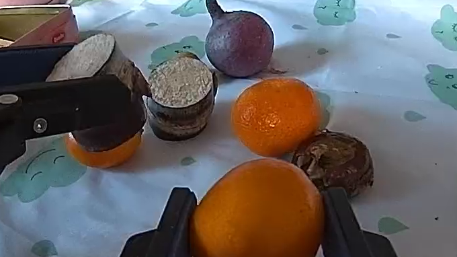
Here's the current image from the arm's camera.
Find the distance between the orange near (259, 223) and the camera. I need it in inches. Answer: About 3.8 in.
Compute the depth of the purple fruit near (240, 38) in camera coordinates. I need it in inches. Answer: About 11.1 in.
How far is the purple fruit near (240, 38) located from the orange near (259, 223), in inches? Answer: About 7.8 in.
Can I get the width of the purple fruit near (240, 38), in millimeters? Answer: About 46 mm.
